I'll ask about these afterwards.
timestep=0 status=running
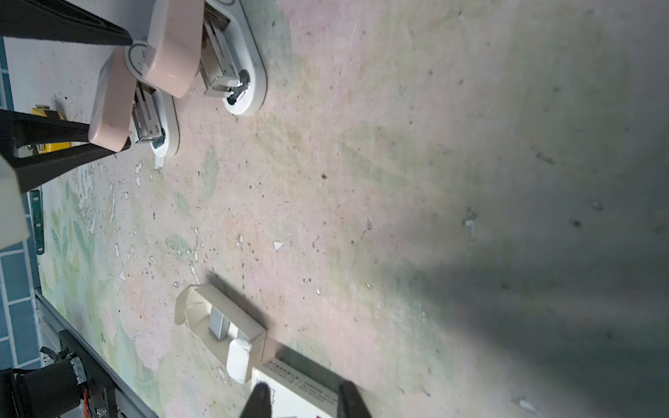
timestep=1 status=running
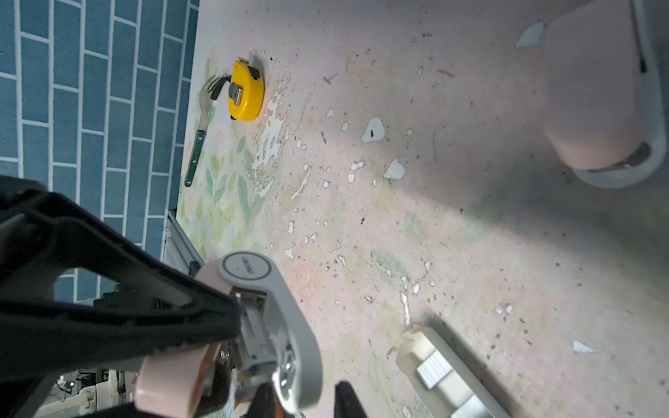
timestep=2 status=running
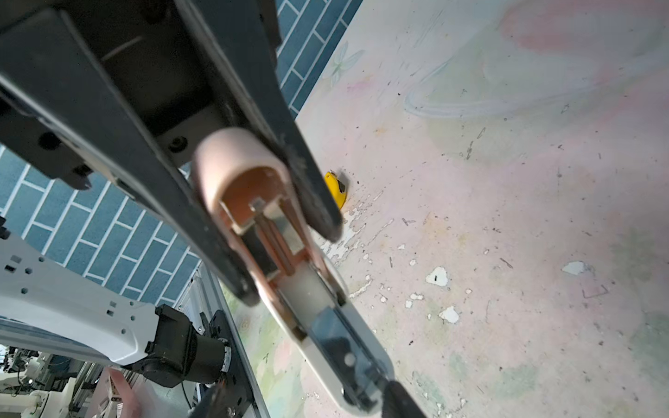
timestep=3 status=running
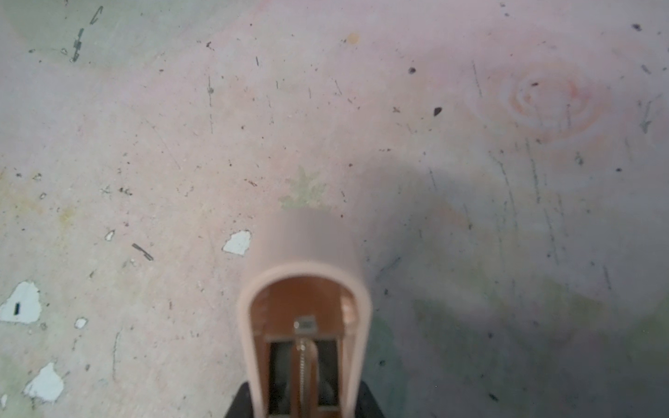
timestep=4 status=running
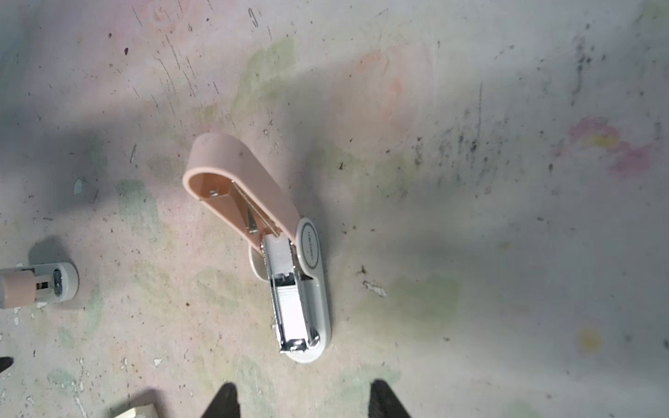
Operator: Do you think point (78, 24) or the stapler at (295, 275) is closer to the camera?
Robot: stapler at (295, 275)
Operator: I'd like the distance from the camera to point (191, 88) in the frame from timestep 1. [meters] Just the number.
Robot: 0.565
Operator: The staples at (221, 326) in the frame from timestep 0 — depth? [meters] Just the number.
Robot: 0.187
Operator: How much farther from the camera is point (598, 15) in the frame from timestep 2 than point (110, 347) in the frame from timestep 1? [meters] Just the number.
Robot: 0.247
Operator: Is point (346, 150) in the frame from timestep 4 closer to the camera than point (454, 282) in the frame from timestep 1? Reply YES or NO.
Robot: YES.
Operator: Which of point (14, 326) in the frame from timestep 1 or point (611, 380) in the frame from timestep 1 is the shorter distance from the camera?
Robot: point (14, 326) in the frame from timestep 1
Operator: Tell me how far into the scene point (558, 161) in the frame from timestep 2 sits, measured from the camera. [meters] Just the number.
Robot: 0.284
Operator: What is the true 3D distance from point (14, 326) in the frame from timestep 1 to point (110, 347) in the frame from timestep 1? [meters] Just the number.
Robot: 0.020
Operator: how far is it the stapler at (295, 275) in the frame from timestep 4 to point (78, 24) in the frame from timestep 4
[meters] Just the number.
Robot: 0.252
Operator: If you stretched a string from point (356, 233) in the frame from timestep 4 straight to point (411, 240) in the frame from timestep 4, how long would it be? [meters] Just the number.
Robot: 0.025
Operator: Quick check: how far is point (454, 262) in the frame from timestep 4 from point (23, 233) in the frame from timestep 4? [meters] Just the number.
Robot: 0.328
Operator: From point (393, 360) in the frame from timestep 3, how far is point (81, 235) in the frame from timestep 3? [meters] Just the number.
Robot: 0.142
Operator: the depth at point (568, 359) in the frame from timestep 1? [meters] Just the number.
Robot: 0.151
